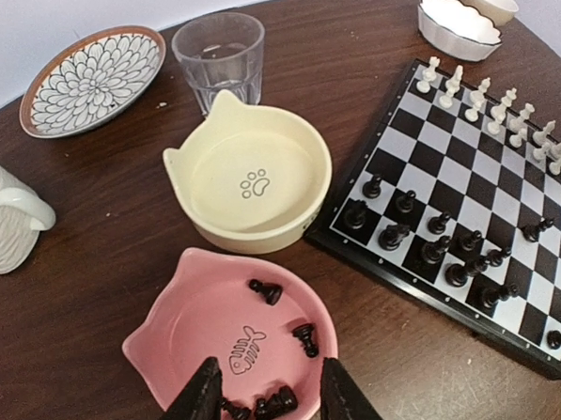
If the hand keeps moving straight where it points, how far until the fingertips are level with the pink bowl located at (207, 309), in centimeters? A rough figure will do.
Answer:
11 cm
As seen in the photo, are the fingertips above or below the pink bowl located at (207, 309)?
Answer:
Below
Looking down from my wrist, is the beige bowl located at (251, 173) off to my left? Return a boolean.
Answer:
True
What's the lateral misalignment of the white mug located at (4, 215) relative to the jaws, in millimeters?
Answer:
Left: 240 mm
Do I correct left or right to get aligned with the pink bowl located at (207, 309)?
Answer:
Left
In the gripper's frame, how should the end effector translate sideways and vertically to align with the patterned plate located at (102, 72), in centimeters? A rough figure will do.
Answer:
Left: 23 cm, up: 11 cm
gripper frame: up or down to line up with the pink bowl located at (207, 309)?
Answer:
Down
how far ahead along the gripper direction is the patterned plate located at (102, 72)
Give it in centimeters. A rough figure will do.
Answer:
34 cm
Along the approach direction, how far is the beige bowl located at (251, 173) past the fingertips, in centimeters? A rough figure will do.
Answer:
20 cm
